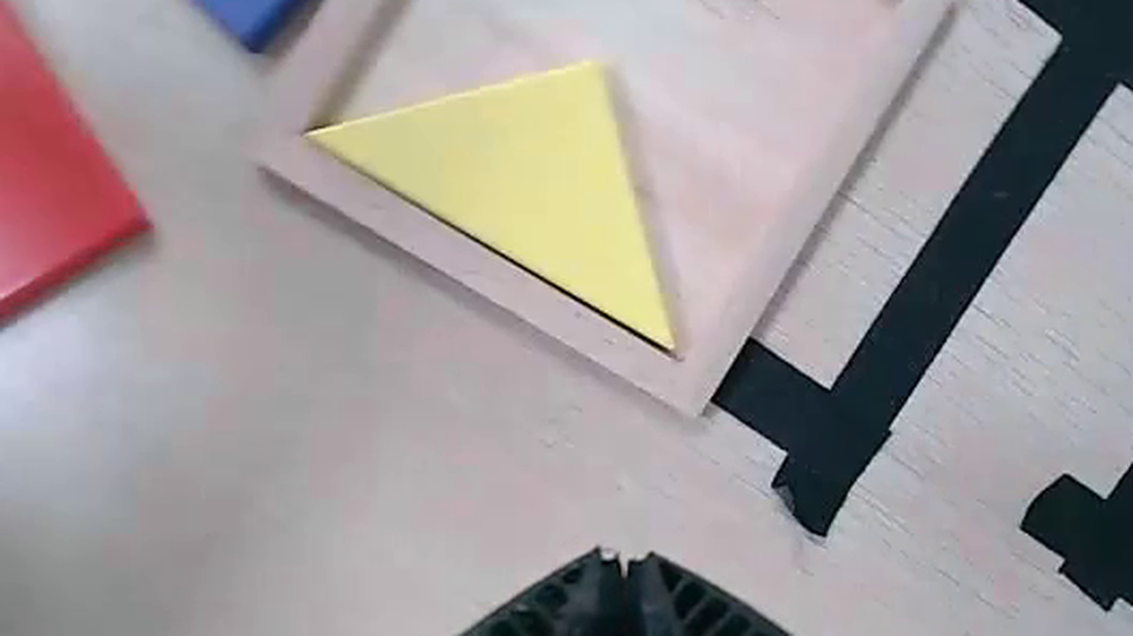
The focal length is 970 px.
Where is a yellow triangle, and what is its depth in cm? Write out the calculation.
Position in the image: (534, 174)
Edges: (489, 247), (598, 63)
Size in pixels = sqrt((598 - 489)**2 + (247 - 63)**2) = 214 px
Real size ~ 4.9 cm
Depth = focal length * real size / size in pixels = 970 * 4.9 / 214 = 22.2 cm
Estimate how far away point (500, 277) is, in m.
0.232
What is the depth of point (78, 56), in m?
0.220
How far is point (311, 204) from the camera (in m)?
0.229
